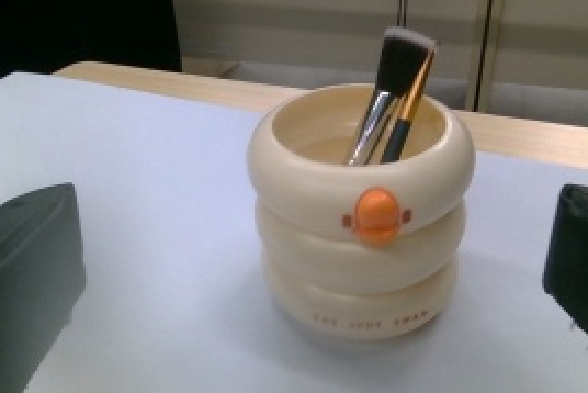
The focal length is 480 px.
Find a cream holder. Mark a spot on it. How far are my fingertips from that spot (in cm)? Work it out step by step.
Where the fingertips would meet: pixel (307, 195), depth ≈ 11.2 cm
Cream holder: pixel (358, 220), depth ≈ 18.2 cm
Forward = object depth − fingertip depth = 18.2 − 11.2 = 7.0 cm
Right of the fingertips ≈ 2.5 cm
Down from the fingertips ≈ 1.4 cm
Straight-line distance = √(forward² + right² + down²) = √(7.0² + 2.5² + 1.4²) = 7.6 cm
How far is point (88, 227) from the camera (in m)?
0.333
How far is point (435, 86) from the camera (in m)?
1.506
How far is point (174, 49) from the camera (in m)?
1.431
